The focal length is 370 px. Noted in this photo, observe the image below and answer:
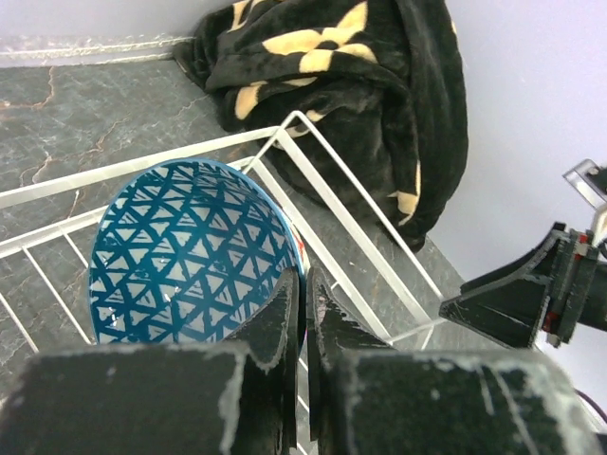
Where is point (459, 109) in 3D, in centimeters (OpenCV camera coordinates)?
(19.9, -15.5, 48.7)

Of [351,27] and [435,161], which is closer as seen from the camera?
[351,27]

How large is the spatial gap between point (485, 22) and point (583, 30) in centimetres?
12.6

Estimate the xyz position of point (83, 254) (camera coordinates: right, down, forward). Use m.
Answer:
(-0.192, 0.024, 0.312)

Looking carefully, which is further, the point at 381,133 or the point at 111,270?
the point at 381,133

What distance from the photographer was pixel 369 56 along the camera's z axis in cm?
42.3

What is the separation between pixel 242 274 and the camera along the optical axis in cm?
19.1

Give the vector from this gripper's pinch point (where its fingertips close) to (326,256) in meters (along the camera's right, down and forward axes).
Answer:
(0.022, 0.014, 0.265)

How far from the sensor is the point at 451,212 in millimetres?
687

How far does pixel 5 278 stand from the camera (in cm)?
27.0

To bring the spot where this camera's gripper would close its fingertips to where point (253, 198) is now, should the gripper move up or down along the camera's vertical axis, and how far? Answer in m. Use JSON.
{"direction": "up", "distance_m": 0.032}

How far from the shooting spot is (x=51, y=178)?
328 mm

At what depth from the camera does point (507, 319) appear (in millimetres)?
303

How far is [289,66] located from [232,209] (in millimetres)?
303

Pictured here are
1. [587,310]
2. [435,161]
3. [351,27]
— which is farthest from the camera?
[435,161]

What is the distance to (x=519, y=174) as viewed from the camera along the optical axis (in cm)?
60.5

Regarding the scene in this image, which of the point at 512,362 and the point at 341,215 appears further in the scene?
the point at 341,215

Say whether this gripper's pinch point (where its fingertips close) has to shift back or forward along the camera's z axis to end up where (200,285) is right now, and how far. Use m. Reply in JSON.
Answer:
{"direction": "forward", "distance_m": 0.047}

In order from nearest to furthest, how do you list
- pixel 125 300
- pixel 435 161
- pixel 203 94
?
pixel 125 300 < pixel 435 161 < pixel 203 94

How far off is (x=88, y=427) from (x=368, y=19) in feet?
1.604

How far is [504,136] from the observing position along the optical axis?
1.942 ft

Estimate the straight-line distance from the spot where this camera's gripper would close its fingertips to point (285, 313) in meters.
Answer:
0.055

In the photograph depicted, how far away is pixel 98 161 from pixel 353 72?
285 mm

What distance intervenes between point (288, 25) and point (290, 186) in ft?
0.668

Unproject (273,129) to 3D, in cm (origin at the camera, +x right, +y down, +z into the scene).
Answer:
(-3.7, -10.1, 38.2)

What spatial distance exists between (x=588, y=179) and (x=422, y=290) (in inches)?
13.04

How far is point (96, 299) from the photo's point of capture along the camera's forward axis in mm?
182
